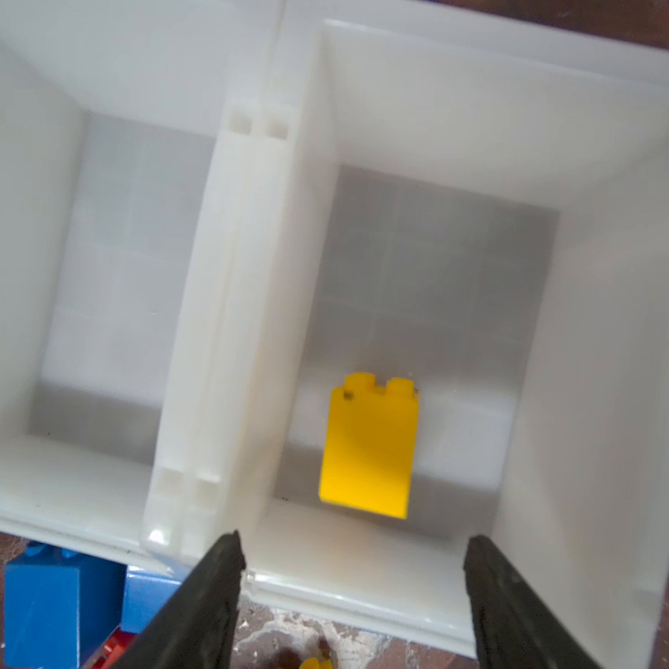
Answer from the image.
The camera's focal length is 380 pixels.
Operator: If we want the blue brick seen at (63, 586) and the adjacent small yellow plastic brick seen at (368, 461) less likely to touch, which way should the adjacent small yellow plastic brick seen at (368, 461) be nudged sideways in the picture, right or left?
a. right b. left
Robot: a. right
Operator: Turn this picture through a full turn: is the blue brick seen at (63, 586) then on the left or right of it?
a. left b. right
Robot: a. left
